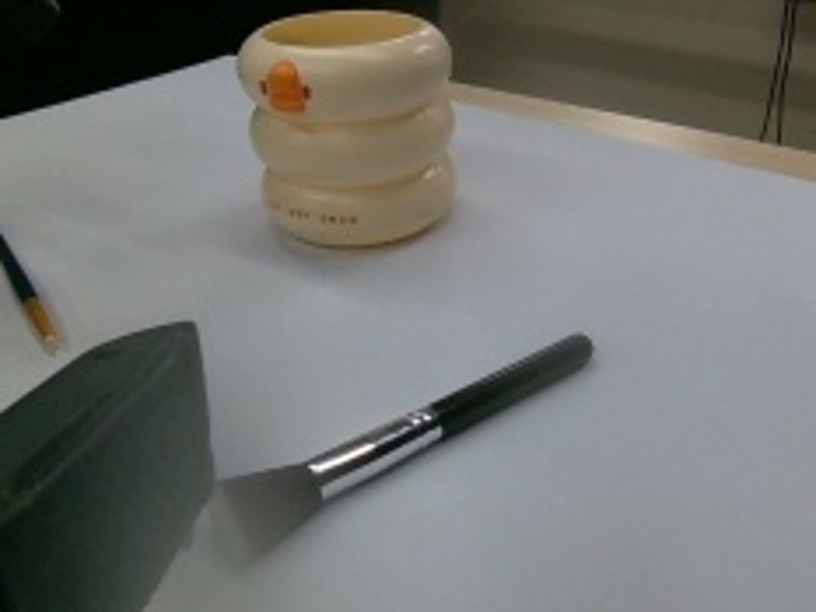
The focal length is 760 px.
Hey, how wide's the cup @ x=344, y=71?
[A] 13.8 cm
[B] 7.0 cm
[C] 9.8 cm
[C]
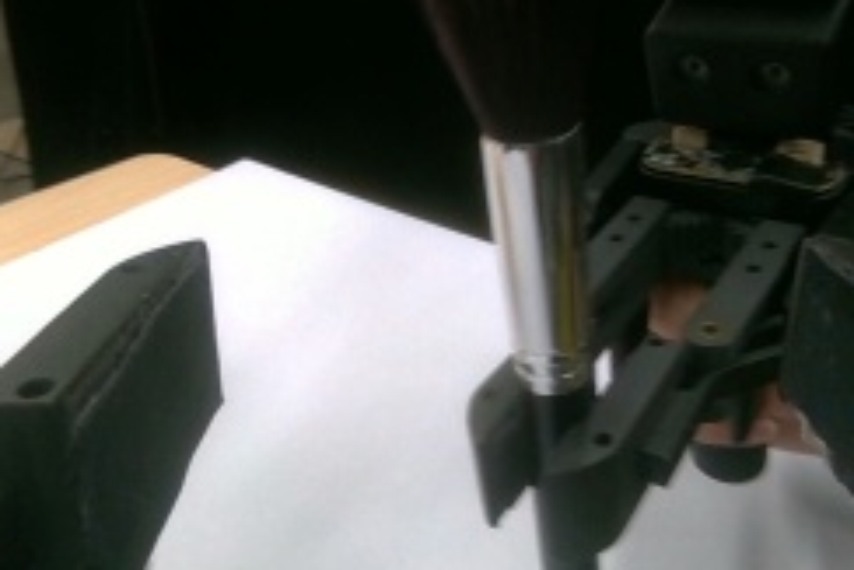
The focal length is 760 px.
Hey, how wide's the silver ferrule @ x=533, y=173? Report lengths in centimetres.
1.3 cm
